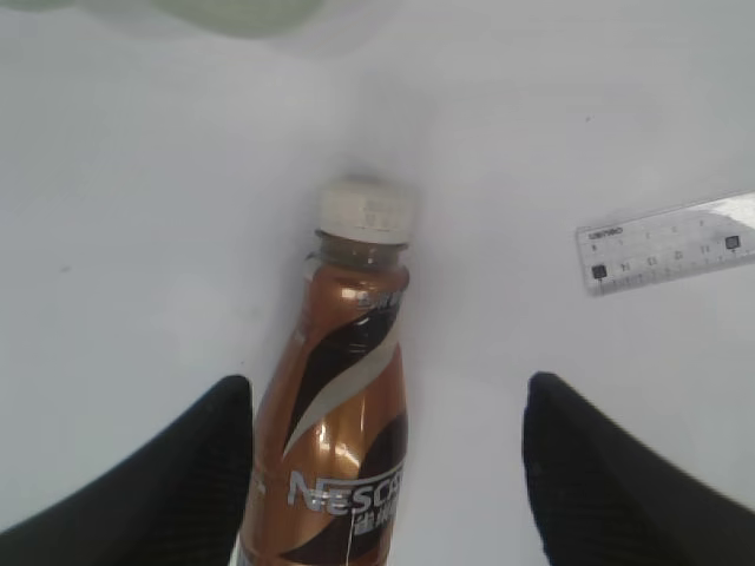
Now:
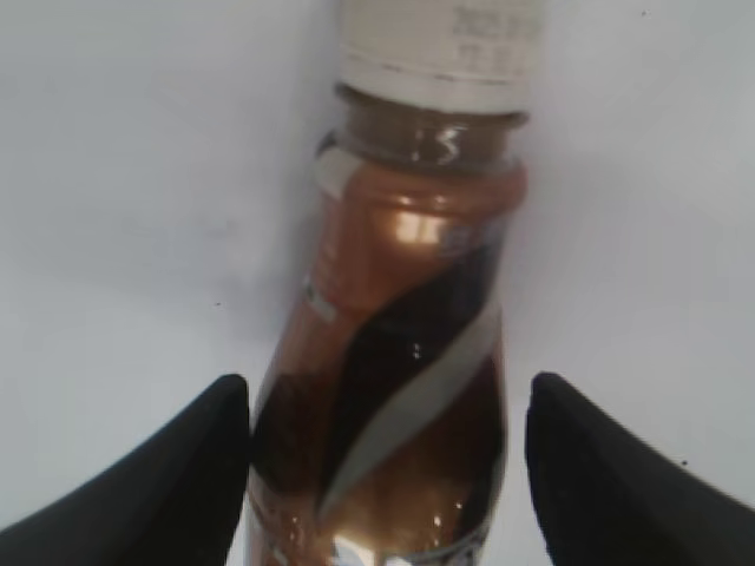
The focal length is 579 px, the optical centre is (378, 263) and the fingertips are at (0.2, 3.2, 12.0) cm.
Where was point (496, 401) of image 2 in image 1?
[396, 394]
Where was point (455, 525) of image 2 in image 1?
[373, 464]
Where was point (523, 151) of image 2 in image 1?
[407, 262]
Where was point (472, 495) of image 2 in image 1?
[382, 446]
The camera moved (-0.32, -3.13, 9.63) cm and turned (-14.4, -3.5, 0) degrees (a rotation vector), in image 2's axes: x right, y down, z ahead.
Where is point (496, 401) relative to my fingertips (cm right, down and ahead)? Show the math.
Match in image 1: (396, 394)
Lens distortion: small
Corrected for the turn = (396, 394) rotated by (14.4, 3.5, 0) degrees = (431, 246)
Shift in y = 246 − 401 = -155 px
Pixels from centre = 246 − 263 = -17 px
Depth = (focal length × move down − pixels from centre × move ahead) / shift = (579 × (-3.13) − (-17) × 9.63) / (-155) = (-1812.27 − (-163.71)) / (-155) = -1648.56 / (-155) = 10.6 cm
Right of the camera = (x − centre x) × depth / focal length = (496 − 378) × 10.6 / 579 = 2.2 cm
Down from the camera = (y − centre y) × depth / focal length = (401 − 263) × 10.6 / 579 = 2.5 cm
Offset = (right, down, depth) − fingertips = (2.2, 2.5, 10.6) − (0.2, 3.2, 12.0) = (2.0, -0.7, -1.4) cm
If I closed now, would that point be between the fingertips? maybe
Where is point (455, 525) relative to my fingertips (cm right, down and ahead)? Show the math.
Match in image 1: (373, 464)
Lens distortion: small
Corrected for the turn = (373, 464) rotated by (14.4, 3.5, 0) degrees = (408, 311)
Shift in y = 311 − 525 = -214 px
Pixels from centre = 311 − 263 = 48 px
Depth = (focal length × move down − pixels from centre × move ahead) / shift = (579 × (-3.13) − 48 × 9.63) / (-214) = (-1812.27 − 462.24) / (-214) = -2274.51 / (-214) = 10.6 cm
Right of the camera = (x − centre x) × depth / focal length = (455 − 378) × 10.6 / 579 = 1.4 cm
Down from the camera = (y − centre y) × depth / focal length = (525 − 263) × 10.6 / 579 = 4.8 cm
Offset = (right, down, depth) − fingertips = (1.4, 4.8, 10.6) − (0.2, 3.2, 12.0) = (1.2, 1.6, -1.4) cm
If I closed now, would that point be between the fingertips? yes
